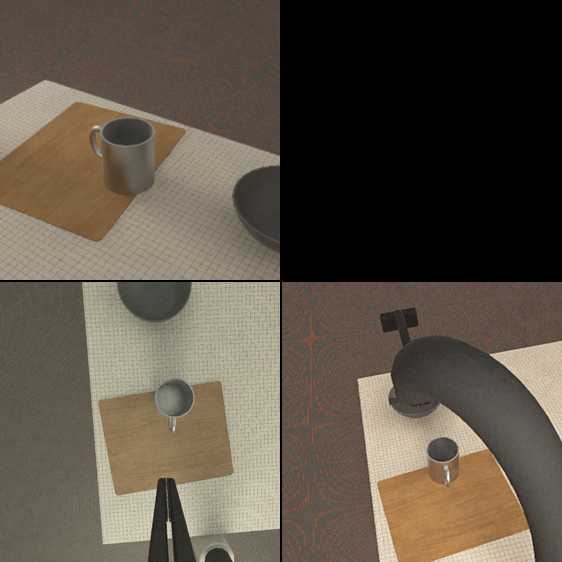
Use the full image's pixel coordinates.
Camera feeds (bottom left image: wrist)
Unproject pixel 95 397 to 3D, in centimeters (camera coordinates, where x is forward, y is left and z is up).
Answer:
(46.2, 10.6, 6.0)

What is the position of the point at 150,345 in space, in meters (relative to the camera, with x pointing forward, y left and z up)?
(0.450, -0.027, 0.185)

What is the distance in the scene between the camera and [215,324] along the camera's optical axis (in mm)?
441

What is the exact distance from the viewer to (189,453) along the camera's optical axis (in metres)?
0.462

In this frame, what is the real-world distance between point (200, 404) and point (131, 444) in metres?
0.200

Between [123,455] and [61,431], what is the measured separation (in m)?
0.904

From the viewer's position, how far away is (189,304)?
1.444 feet

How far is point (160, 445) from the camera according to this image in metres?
0.463

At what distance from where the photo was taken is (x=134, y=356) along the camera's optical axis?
45.3 centimetres

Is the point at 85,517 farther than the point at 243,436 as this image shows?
Yes

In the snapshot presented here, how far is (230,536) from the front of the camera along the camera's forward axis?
1.256m

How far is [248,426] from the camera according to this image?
1.492ft

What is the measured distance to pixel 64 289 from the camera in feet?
3.884

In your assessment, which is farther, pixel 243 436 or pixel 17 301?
pixel 17 301

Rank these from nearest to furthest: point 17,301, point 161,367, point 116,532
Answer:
point 161,367, point 116,532, point 17,301

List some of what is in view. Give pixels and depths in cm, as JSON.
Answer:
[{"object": "mug", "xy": [173, 400], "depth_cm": 45.0}, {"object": "bowl", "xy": [154, 299], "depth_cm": 43.8}]

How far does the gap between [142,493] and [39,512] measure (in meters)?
1.128

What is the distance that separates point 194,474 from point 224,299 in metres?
0.437
